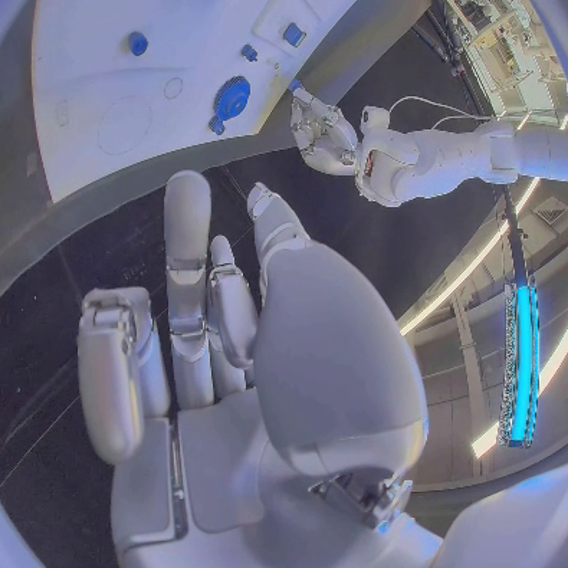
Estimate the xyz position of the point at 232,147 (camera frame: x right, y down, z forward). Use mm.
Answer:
(-110, -234, 366)

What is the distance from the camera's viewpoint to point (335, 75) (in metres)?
0.387

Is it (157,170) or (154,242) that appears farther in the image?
(154,242)

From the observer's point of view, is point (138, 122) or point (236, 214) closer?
point (138, 122)

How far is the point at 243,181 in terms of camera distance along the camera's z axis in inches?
37.37

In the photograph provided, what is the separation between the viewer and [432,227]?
0.944 meters

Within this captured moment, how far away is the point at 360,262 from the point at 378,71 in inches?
30.87

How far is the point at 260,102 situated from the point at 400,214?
3.099 ft

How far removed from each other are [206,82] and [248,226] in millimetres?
763

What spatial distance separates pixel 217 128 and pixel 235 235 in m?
0.658

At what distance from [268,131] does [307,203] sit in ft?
1.814

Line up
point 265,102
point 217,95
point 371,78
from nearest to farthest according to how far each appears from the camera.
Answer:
1. point 217,95
2. point 265,102
3. point 371,78

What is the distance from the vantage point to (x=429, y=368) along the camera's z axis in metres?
2.260

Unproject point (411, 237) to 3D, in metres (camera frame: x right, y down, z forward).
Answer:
(0.751, -0.207, 0.982)

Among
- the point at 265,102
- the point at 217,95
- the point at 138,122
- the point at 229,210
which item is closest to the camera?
the point at 138,122

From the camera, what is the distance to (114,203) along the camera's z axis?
20.7 centimetres

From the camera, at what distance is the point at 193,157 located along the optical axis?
29.0 cm

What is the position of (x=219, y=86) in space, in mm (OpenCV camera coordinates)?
(-86, -210, 197)

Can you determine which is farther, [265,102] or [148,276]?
[148,276]

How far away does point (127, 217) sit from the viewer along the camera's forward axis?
24.08 inches

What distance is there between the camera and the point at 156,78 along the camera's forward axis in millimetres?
121

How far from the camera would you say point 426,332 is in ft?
7.938
